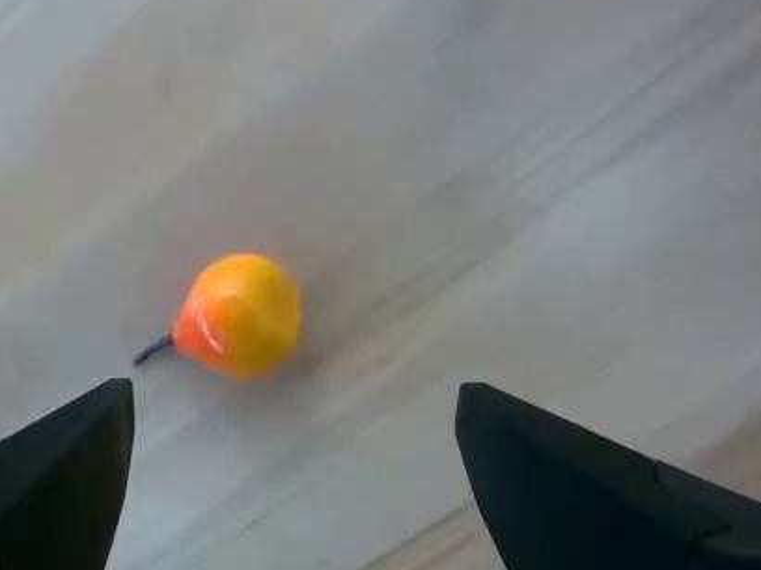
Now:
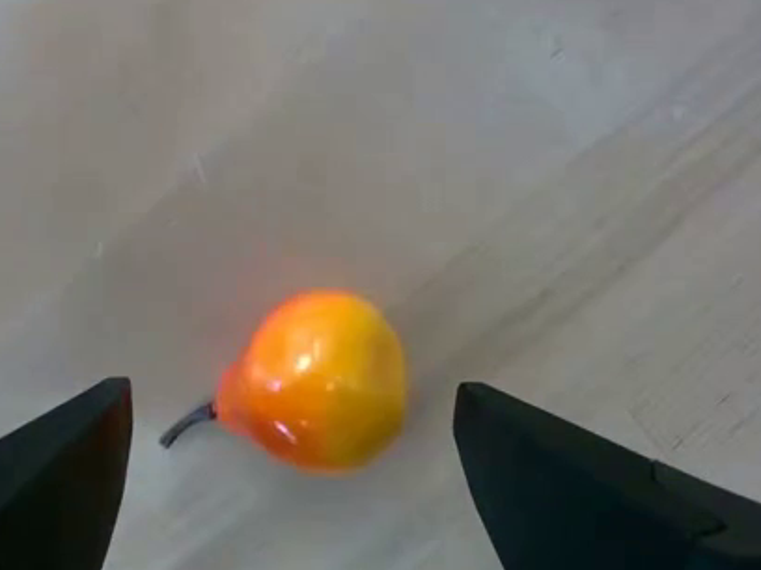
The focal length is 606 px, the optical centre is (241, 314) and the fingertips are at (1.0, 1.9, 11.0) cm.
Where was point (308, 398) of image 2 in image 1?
[230, 324]
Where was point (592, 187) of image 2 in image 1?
[447, 210]
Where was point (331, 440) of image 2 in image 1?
[245, 354]
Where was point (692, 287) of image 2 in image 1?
[517, 286]
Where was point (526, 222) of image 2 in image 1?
[400, 230]
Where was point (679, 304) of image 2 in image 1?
[507, 297]
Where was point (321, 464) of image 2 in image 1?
[237, 372]
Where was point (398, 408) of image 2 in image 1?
[291, 335]
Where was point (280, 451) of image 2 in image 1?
[210, 360]
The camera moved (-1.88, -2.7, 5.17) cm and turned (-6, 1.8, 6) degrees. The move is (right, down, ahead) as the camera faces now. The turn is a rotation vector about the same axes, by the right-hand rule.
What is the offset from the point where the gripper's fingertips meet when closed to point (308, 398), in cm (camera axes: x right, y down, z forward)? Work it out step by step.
In image 1: (230, 324)
Lens distortion: small
Without the rotation = (230, 324) rotated by (6, -1.8, -6) degrees = (209, 263)
Disparity in y = 263 - 398 = -135 px
Pixels from centre = 263 - 314 = -51 px
Depth = (focal length × move down - pixels from centre × move ahead) / disparity = (606 × (-2.7) - (-51) × 5.17) / (-135) = (-1636.2 - (-263.67)) / (-135) = -1372.53 / (-135) = 10.2 cm
Right of the camera = (x - centre x) × depth / focal length = (308 - 241) × 10.2 / 606 = 1.1 cm
Down from the camera = (y - centre y) × depth / focal length = (398 - 314) × 10.2 / 606 = 1.4 cm
From the fingertips = (right, down, depth) - fingertips = (1.1, 1.4, 10.2) - (1.0, 1.9, 11.0) = (0.1, -0.5, -0.8) cm
Between the fingers? yes
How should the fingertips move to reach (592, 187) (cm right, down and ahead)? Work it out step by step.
In image 1: (447, 210)
Lens distortion: small
Without the rotation = (447, 210) rotated by (6, -1.8, -6) degrees = (415, 124)
Disparity in x = 415 - 592 = -177 px
Pixels from centre = 415 - 241 = 174 px
Depth = (focal length × move right - pixels from centre × move ahead) / disparity = (606 × (-1.88) - 174 × 5.17) / (-177) = (-1139.28 - 899.58) / (-177) = -2038.86 / (-177) = 11.5 cm
Right of the camera = (x - centre x) × depth / focal length = (592 - 241) × 11.5 / 606 = 6.7 cm
Down from the camera = (y - centre y) × depth / focal length = (187 - 314) × 11.5 / 606 = -2.4 cm
From the fingertips = (right, down, depth) - fingertips = (6.7, -2.4, 11.5) - (1.0, 1.9, 11.0) = (5.7, -4.3, 0.5) cm
Between the fingers? no
